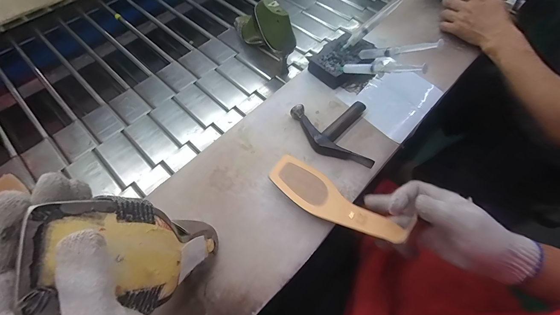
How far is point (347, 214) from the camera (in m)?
0.395
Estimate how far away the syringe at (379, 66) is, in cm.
46.0
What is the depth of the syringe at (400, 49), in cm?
46.5
